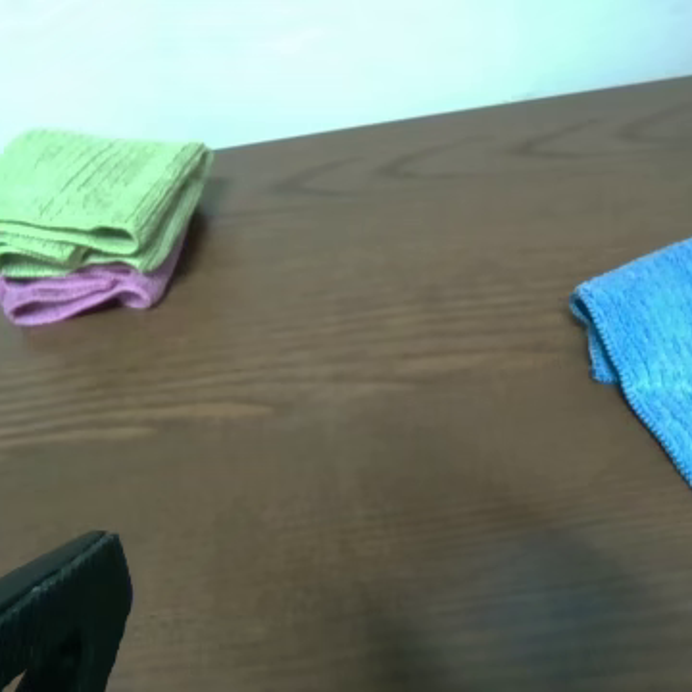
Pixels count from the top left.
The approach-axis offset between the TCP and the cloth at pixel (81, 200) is 32.1 cm.
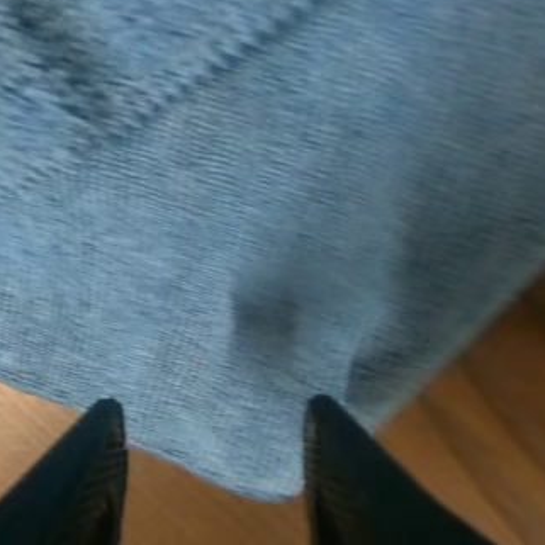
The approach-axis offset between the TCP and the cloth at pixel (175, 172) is 3.9 cm.
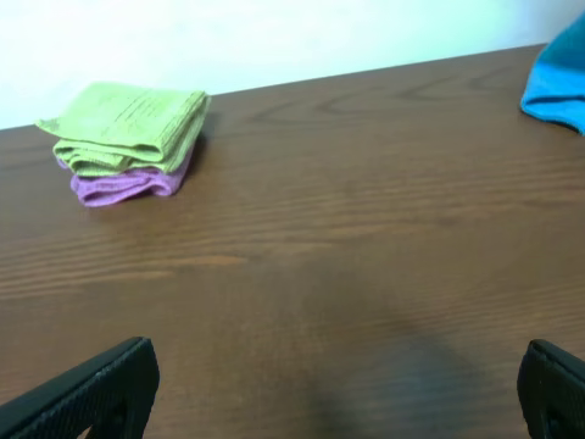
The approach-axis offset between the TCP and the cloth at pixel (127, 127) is 32.2 cm.
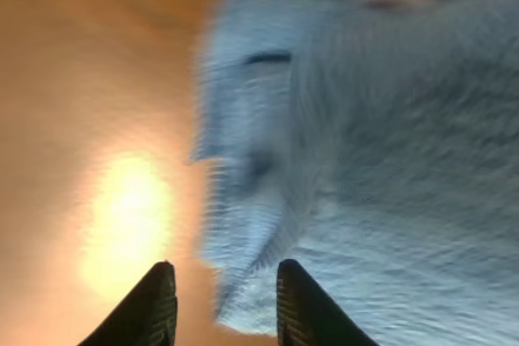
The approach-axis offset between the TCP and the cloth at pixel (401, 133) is 5.0 cm.
